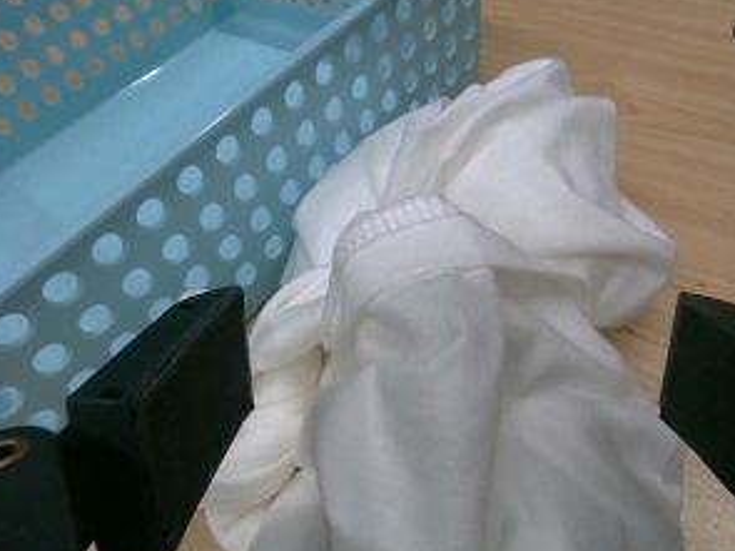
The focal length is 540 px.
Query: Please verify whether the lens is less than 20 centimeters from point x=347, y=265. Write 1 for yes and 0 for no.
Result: 1
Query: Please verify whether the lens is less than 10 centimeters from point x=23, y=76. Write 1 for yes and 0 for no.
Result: 0
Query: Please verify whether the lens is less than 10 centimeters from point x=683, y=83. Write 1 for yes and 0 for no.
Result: 0
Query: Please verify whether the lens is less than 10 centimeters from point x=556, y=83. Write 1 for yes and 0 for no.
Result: 0
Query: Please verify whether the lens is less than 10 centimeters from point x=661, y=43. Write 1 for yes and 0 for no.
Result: 0
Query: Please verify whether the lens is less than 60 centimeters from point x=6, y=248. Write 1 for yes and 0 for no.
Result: 1
